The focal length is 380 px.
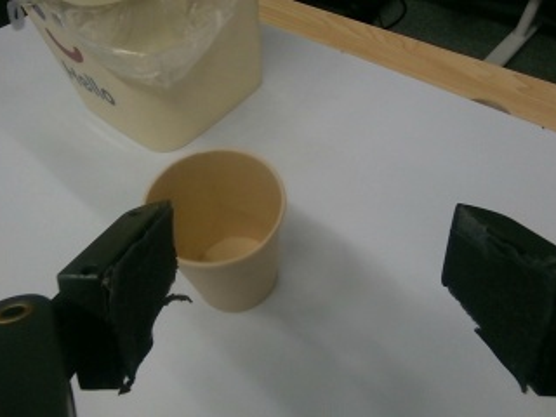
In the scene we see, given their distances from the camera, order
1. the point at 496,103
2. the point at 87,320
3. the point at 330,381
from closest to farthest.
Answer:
the point at 87,320 < the point at 330,381 < the point at 496,103

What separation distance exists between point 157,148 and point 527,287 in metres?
0.300

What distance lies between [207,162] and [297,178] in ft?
0.339

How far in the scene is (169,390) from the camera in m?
0.214

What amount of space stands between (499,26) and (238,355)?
5.959 ft

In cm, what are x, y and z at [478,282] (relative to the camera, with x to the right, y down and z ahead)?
(4.4, 1.6, 8.3)

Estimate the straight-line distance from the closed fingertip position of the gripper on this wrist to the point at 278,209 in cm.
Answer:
8.1

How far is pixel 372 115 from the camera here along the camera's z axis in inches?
13.36

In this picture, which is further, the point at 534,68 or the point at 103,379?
the point at 534,68

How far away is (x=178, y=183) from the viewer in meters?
0.213

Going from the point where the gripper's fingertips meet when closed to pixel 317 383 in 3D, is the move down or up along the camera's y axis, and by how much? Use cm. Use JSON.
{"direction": "down", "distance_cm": 9.2}

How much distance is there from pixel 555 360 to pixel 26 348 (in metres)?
0.088

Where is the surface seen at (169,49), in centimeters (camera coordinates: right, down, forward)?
(-7.1, -10.3, 24.4)

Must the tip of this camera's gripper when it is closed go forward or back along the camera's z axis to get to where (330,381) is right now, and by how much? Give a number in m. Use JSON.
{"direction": "forward", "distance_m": 0.100}

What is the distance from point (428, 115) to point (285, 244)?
18.0 centimetres

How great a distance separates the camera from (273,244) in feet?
0.617

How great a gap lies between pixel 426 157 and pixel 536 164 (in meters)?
0.082

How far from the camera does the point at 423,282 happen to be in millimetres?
243

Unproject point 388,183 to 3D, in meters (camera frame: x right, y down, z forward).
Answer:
(0.085, -0.019, 0.293)

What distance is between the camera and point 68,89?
392mm

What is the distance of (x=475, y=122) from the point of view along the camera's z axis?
0.327m

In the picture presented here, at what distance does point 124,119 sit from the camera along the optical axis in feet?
1.028

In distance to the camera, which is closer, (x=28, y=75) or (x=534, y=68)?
(x=28, y=75)

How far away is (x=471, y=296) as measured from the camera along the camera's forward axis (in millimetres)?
86

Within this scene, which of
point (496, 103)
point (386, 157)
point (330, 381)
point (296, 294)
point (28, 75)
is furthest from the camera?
point (28, 75)

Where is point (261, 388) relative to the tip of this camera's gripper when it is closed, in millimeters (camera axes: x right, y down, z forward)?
(-16, 95, 99)

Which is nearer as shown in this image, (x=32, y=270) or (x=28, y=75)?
(x=32, y=270)
